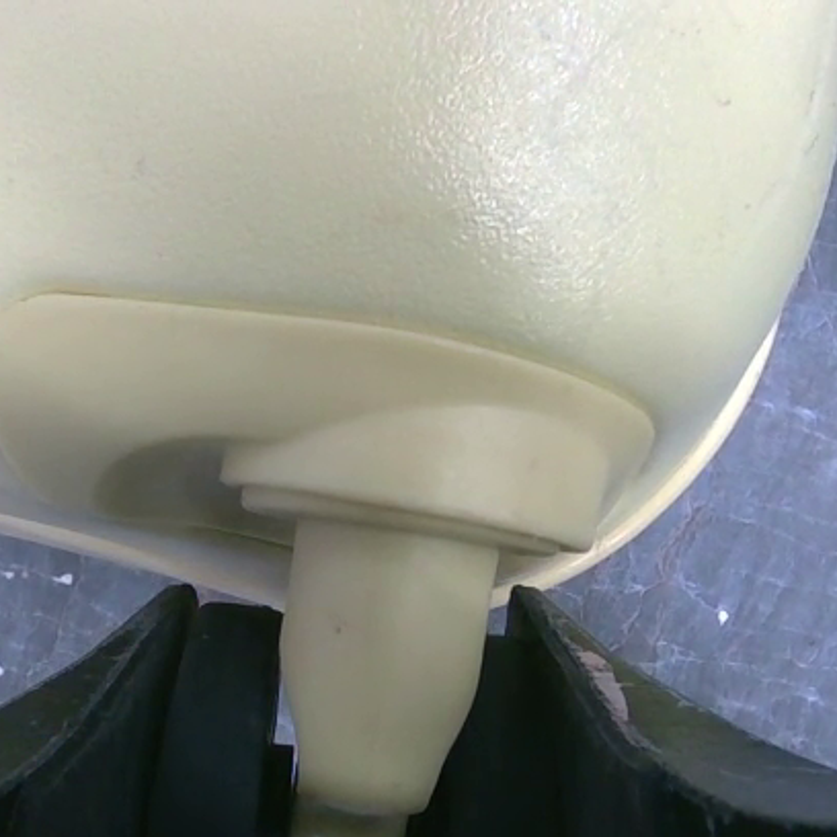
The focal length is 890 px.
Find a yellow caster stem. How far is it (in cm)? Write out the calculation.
Location: (382, 636)
Edges: (290, 706), (459, 731)
Size in the image = sqrt((459 - 290)^2 + (731 - 706)^2) = 171 px
Real size ≈ 2.1 cm
Distance = focal length * real size / size in the image = 890 * 2.1 / 171 = 10.9 cm
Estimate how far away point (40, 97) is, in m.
0.088
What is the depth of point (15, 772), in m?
0.076
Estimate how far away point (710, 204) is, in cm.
9.6
